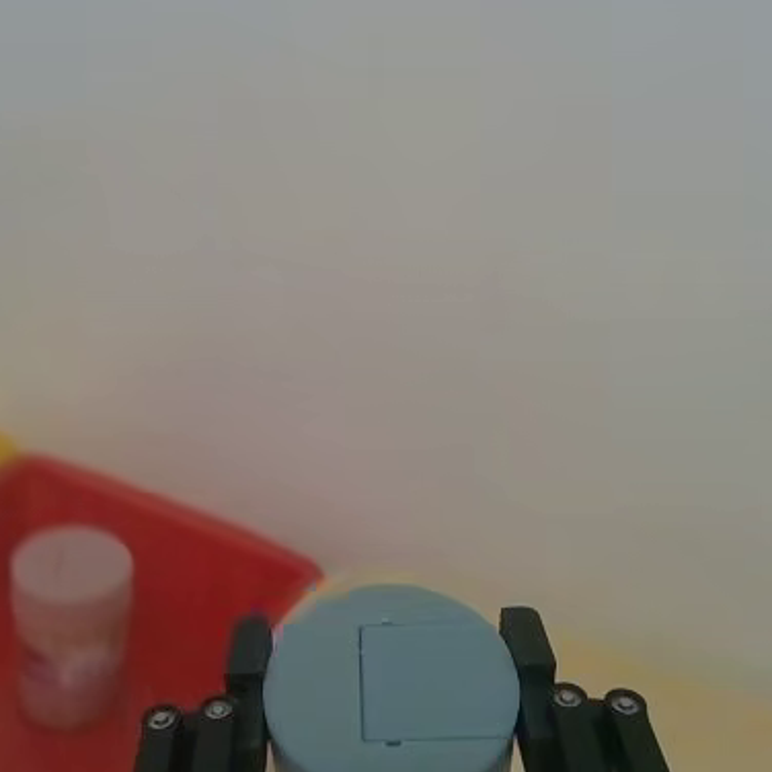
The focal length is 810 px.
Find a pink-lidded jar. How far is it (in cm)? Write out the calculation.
Pixel: (72, 571)
Edge pixels: (71, 526), (71, 727)
Span in the image = 727 - 526 = 201 px
Actual span ~ 9.0 cm
Distance = focal length * actual span / span in the image = 810 * 9.0 / 201 = 36.3 cm
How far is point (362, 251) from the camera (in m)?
0.410
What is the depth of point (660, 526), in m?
0.415
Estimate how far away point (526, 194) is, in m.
0.374
